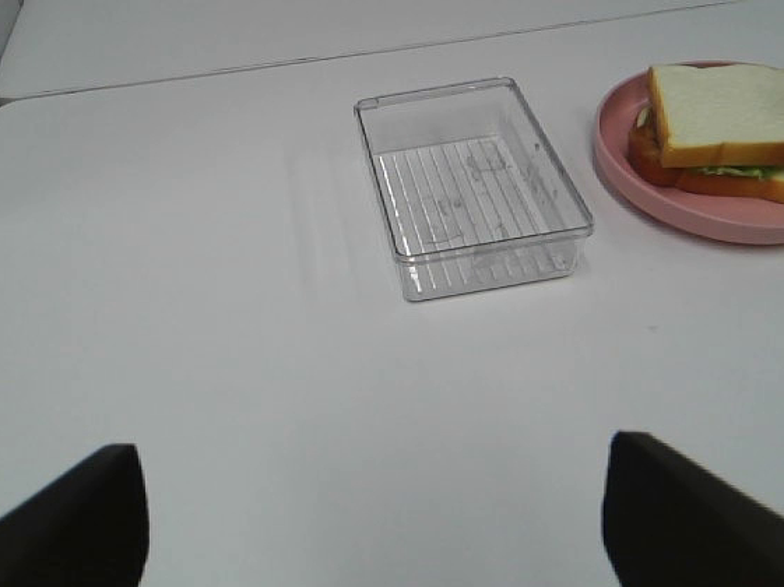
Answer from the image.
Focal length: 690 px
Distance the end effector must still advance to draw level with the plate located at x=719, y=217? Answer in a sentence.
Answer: The gripper's remaining advance to be level with the plate is 36.4 centimeters.
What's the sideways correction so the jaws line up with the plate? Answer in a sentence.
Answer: In the left-right direction, the plate is displaced from the claw by 24.5 centimeters to the right.
